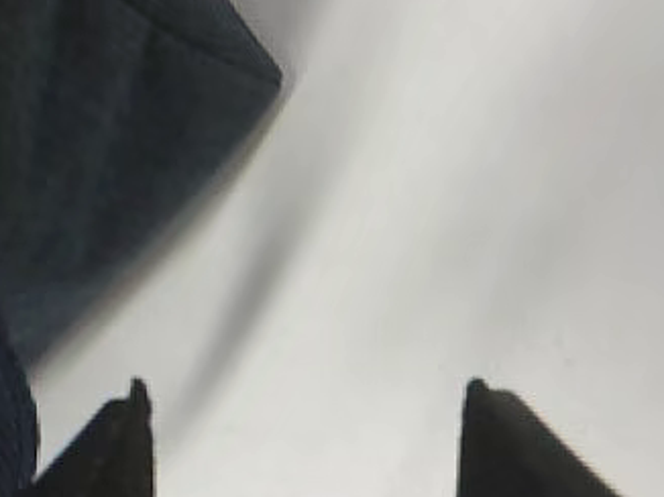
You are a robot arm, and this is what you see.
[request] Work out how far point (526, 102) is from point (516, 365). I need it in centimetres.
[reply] 8 centimetres
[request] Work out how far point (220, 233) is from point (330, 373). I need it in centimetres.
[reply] 5 centimetres
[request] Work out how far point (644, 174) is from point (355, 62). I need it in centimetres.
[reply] 9 centimetres
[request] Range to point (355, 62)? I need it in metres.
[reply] 0.31 metres
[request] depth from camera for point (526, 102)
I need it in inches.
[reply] 12 inches
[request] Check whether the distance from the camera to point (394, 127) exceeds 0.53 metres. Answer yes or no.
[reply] no
